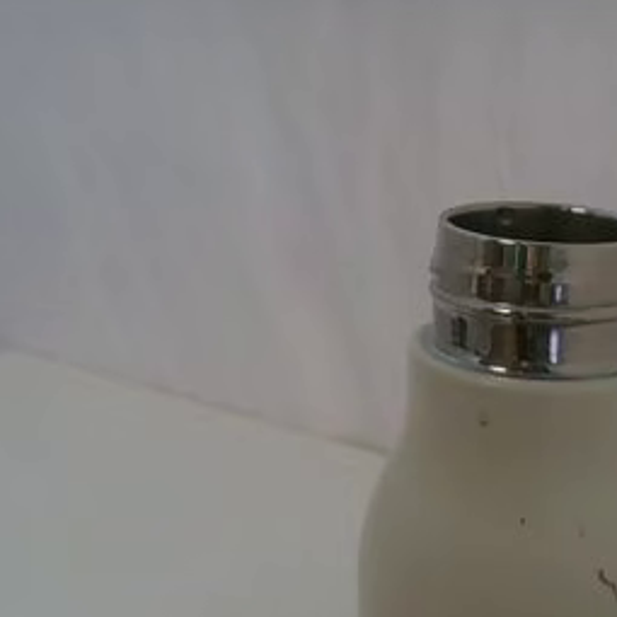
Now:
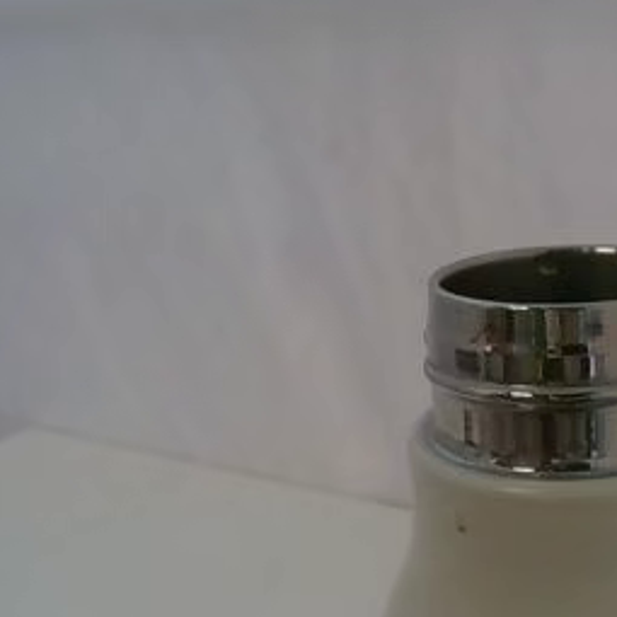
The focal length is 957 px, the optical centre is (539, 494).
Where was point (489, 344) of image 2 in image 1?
[483, 268]
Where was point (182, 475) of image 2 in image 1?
[158, 405]
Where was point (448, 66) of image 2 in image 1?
[442, 40]
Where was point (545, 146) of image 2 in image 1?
[526, 122]
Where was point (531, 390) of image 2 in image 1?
[510, 308]
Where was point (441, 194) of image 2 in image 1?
[426, 158]
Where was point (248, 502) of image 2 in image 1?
[221, 434]
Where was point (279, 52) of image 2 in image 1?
[284, 10]
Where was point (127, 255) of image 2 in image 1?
[120, 190]
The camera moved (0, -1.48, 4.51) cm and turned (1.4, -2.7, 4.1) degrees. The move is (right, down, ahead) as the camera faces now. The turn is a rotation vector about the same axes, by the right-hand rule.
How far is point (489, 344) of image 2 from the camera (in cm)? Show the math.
Match in image 1: (483, 268)
Lens distortion: small
Without the rotation = (483, 268) rotated by (-1.4, 2.7, -4.1) degrees = (513, 296)
Parallax in y = 296 - 344 = -48 px
Pixels from centre = 296 - 494 = -198 px
Depth = (focal length × move down - pixels from centre × move ahead) / parallax = (957 × (-1.48) - (-198) × 4.51) / (-48) = (-1416.36 - (-892.98)) / (-48) = -523.38 / (-48) = 10.9 cm
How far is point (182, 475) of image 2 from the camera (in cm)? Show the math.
Match in image 1: (158, 405)
Lens distortion: small
Without the rotation = (158, 405) rotated by (-1.4, 2.7, -4.1) degrees = (205, 455)
Parallax in x = 205 - 182 = 23 px
Pixels from centre = 205 - 539 = -334 px
Depth = (focal length × move right - pixels from centre × move ahead) / parallax = (957 × 0 - (-334) × 4.51) / 23 = (0 - (-1506.34)) / 23 = 1506.34 / 23 = 65.5 cm
